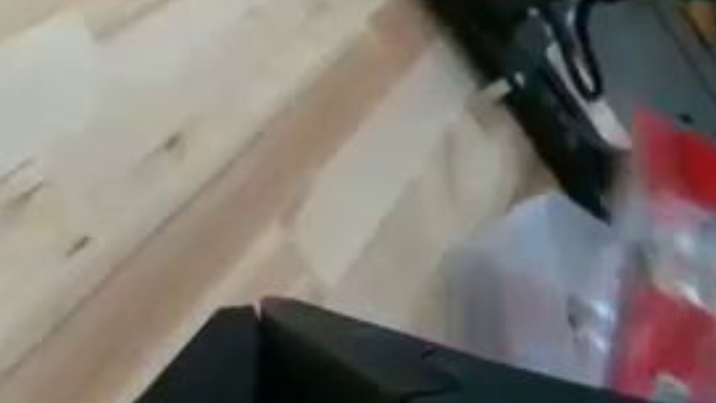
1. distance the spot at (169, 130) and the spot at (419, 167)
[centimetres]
Straight line: 20.8cm.
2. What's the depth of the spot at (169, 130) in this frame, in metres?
Around 0.376m.
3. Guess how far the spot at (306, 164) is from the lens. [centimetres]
The depth is 44.8cm.
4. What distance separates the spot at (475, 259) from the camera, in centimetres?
The depth is 51.3cm.
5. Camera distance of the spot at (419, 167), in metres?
It's about 0.545m away.
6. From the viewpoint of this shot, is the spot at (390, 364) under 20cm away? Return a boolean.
true
